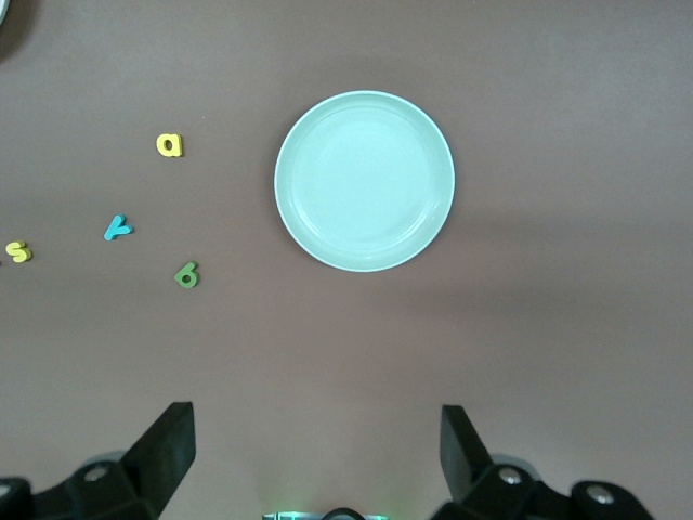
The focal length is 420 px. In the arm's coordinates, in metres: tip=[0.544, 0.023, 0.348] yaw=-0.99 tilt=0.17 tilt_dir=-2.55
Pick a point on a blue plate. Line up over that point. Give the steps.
Blue plate: pixel (364, 173)
Where the gripper would land: (335, 228)
Gap right in the image ≈ 0.034 m
Gap up in the image ≈ 0.063 m
Image right, in the arm's axes = (cos(yaw), sin(yaw)) = (cos(-0.99), sin(-0.99)) = (0.549, -0.836)
Image up, in the arm's axes = (-sin(yaw), cos(yaw)) = (0.836, 0.549)
Move = gap right × image right + gap up × image up = 0.034 × (0.549, -0.836) + 0.063 × (0.836, 0.549) = (0.071, 0.006) m
New position = tip + move = (0.544, 0.023) + (0.071, 0.006) = (0.615, 0.029) m
Distance to move = √(0.071² + 0.006²) = 0.071 m
Lined up to begin with (within 0.02 m)? 0.071 ≥ 0.02, so no
